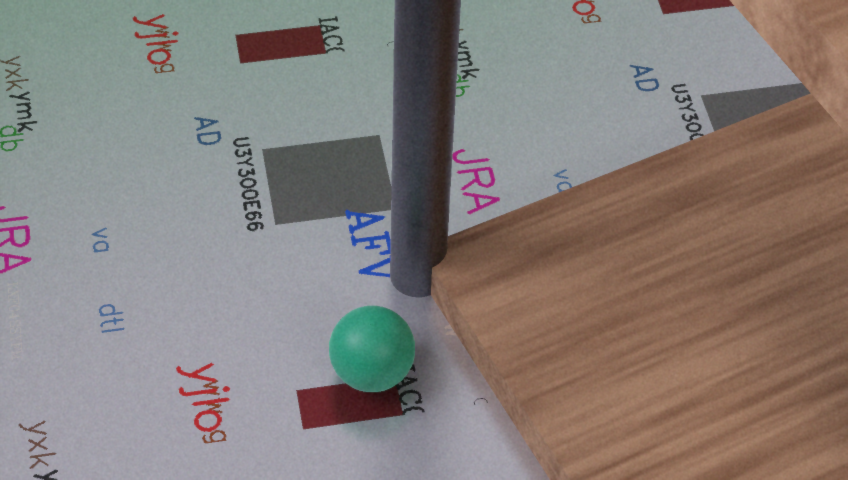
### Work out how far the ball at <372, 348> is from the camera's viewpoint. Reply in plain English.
That's 61.2 cm.

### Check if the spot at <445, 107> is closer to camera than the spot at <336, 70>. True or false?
True

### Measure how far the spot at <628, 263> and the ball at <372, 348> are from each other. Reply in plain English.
That's roughly 10.2 cm.

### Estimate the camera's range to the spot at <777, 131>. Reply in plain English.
Maybe 69.2 cm.

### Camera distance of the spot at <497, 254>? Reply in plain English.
Around 65.2 cm.

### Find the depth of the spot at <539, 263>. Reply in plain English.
About 65.0 cm.

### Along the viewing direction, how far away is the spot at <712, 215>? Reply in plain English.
Approximately 66.6 cm.

